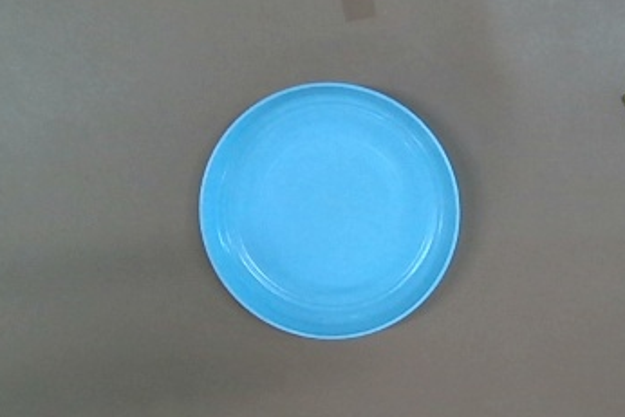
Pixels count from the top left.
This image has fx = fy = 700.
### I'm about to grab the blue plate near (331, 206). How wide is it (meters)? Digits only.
0.196

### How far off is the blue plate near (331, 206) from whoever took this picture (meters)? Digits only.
0.550

